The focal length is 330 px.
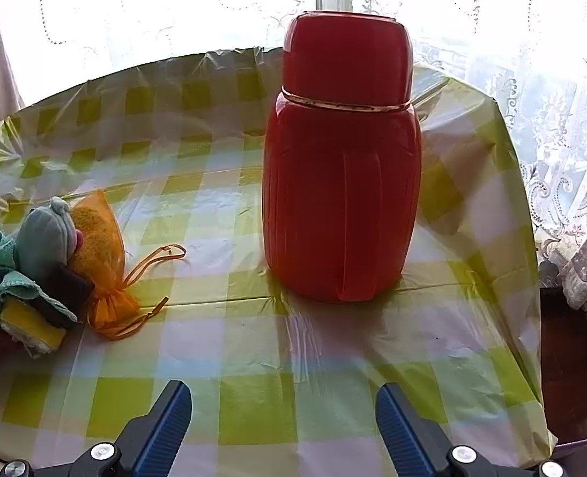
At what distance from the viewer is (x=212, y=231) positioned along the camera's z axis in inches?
14.50

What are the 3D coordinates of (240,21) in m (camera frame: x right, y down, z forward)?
(-0.102, -0.467, 0.585)

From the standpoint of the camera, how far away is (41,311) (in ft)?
0.71

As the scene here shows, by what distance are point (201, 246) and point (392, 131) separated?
23.3 cm

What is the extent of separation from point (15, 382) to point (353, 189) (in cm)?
34.5

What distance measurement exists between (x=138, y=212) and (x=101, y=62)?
46.0 centimetres

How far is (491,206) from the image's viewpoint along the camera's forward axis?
28.2 centimetres

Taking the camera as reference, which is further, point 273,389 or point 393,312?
point 393,312

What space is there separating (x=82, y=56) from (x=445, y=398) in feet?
2.85

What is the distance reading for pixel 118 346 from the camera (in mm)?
251

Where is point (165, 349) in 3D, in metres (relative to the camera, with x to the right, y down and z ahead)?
(-0.107, 0.090, 0.250)

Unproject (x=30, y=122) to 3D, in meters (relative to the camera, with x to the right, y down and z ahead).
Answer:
(-0.544, -0.283, 0.507)

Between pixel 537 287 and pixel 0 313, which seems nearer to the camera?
pixel 0 313

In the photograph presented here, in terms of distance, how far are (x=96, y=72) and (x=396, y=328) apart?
764mm

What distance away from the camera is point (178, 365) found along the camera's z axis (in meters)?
0.24

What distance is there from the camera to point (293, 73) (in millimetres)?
204

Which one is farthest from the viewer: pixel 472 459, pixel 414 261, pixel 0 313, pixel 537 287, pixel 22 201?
pixel 22 201

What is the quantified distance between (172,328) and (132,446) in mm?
210

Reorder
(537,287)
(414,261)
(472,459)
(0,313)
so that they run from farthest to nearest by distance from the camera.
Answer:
(414,261) > (537,287) > (0,313) > (472,459)

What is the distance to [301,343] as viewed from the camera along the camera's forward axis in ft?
0.83

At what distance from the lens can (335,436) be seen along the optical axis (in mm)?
194

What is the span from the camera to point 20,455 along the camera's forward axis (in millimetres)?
160

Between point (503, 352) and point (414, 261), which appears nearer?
point (503, 352)
